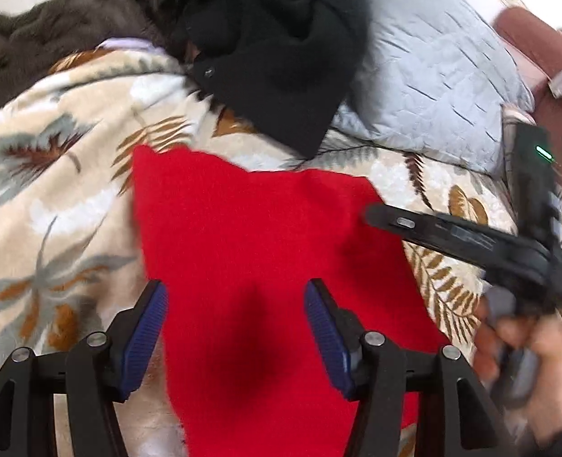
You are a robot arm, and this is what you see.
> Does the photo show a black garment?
yes
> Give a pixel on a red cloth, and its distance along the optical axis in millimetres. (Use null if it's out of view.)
(272, 260), 191 millimetres
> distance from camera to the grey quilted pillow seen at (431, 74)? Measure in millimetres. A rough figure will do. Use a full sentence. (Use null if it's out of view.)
The z-distance from the camera to the grey quilted pillow seen at (431, 74) is 357 millimetres.
